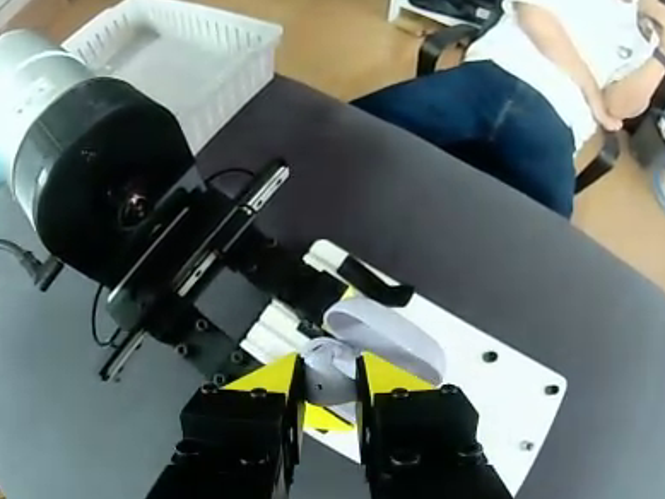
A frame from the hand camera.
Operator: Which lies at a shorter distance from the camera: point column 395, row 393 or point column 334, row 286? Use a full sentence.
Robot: Between point column 395, row 393 and point column 334, row 286, the one closer to the camera is point column 395, row 393.
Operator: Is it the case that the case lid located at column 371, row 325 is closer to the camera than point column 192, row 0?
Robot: yes
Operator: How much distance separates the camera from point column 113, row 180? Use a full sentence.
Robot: Measured from the camera, point column 113, row 180 is 10.5 cm away.
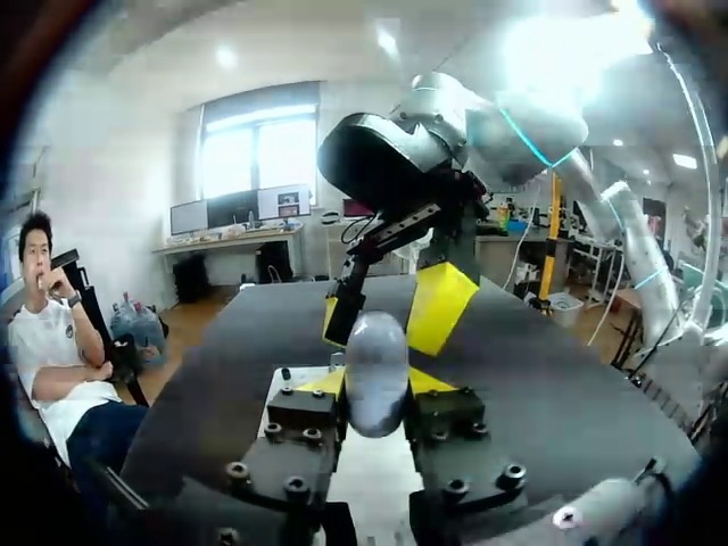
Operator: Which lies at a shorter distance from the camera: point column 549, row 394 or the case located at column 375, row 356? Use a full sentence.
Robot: Between point column 549, row 394 and the case located at column 375, row 356, the one closer to the camera is the case located at column 375, row 356.
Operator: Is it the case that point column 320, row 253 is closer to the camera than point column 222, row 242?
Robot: no
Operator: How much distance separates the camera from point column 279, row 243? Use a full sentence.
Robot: Measured from the camera, point column 279, row 243 is 206.9 cm away.
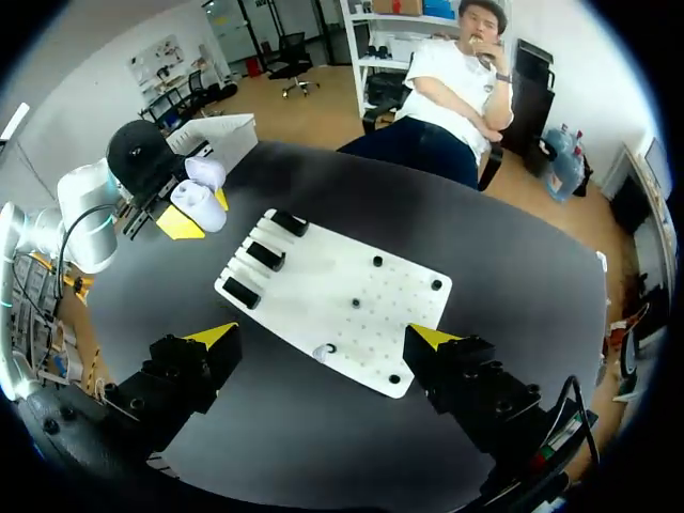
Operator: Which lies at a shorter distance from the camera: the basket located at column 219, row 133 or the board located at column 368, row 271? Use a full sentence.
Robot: Between the basket located at column 219, row 133 and the board located at column 368, row 271, the one closer to the camera is the board.
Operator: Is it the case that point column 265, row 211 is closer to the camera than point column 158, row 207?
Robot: no
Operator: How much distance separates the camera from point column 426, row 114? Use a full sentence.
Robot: Measured from the camera, point column 426, row 114 is 69.7 cm away.
